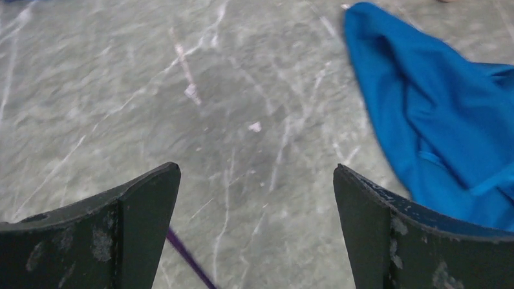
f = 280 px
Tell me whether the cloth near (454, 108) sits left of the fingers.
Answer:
nope
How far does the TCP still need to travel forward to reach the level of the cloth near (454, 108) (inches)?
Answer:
5.0
